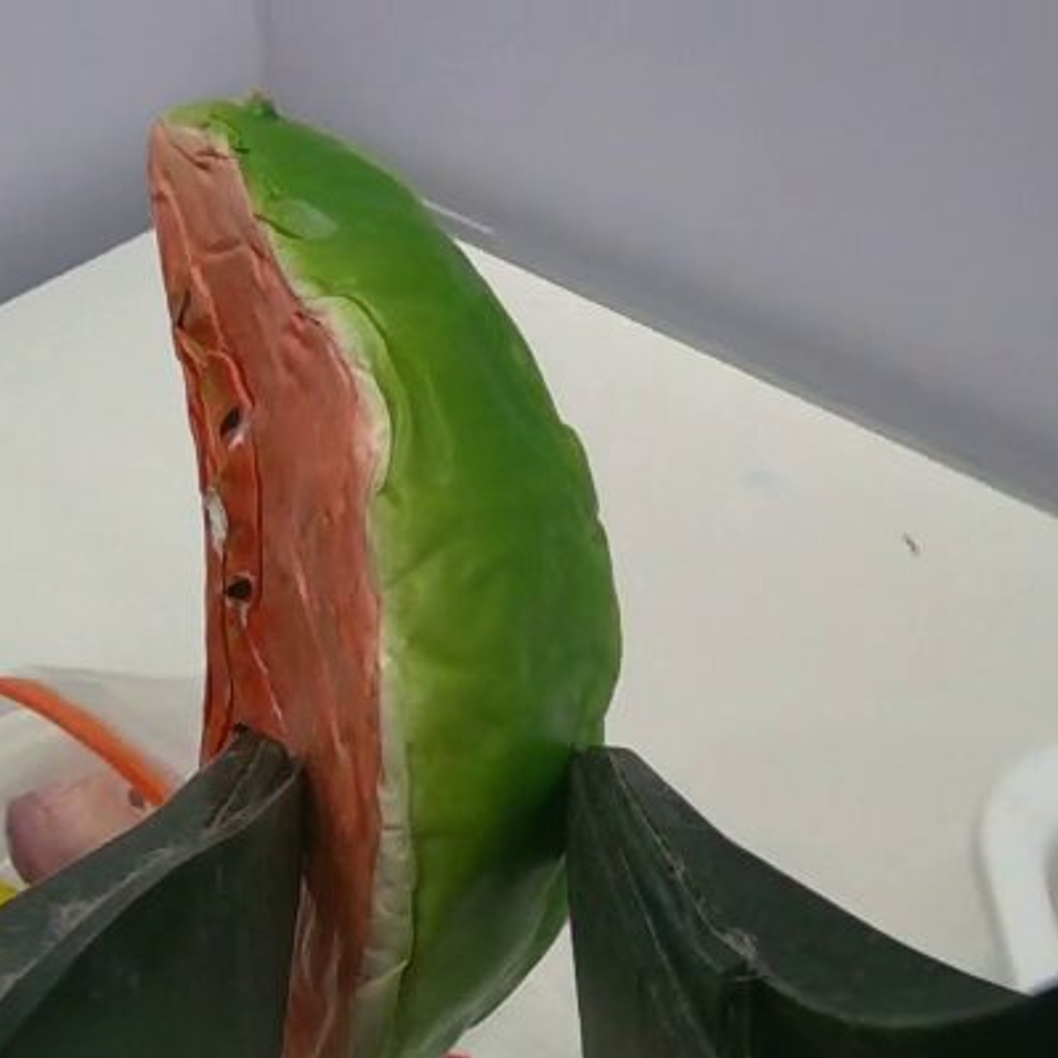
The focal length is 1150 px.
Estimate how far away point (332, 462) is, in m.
0.117
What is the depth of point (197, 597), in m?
0.550
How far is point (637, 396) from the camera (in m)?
0.661
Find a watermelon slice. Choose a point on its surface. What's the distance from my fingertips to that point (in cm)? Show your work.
Where the fingertips would meet: at (433, 772), depth ~ 14.9 cm
Watermelon slice: at (409, 595), depth ~ 11.5 cm
Forward = object depth - fingertip depth = 11.5 - 14.9 = -3.4 cm
Right of the fingertips ~ -0.2 cm
Down from the fingertips ~ -2.2 cm
Straight-line distance = sqrt(forward**2 + right**2 + down**2) = sqrt((-3.4)**2 + (-0.2)**2 + (-2.2)**2) = 4.1 cm
